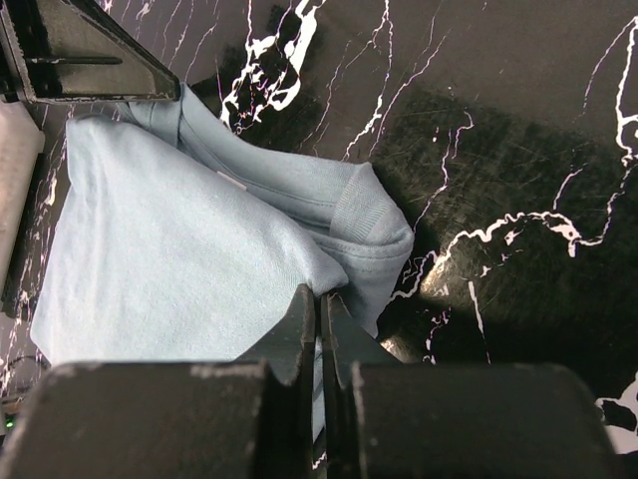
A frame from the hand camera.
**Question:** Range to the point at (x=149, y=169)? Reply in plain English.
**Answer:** Around 21.7 cm.

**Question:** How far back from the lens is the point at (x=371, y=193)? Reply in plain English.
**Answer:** Its depth is about 15.2 cm.

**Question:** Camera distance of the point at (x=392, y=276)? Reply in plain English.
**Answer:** It's about 14.2 cm away.

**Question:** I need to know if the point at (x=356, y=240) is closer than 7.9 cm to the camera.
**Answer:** No.

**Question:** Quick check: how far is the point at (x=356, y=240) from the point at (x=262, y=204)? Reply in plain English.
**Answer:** Straight line: 4.7 cm.

